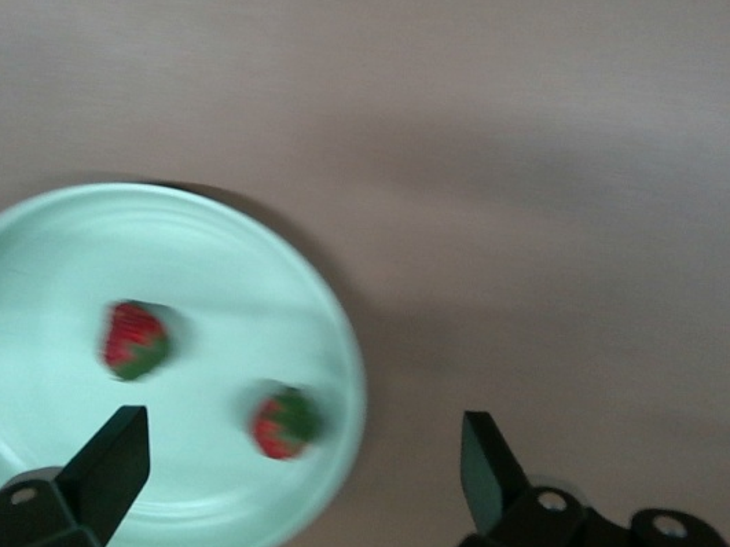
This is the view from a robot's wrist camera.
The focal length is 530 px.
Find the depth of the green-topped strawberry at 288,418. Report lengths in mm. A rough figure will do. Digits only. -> 245
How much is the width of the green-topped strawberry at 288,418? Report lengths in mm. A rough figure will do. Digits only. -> 33
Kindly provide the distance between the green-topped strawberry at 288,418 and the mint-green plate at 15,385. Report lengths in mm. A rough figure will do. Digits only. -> 136
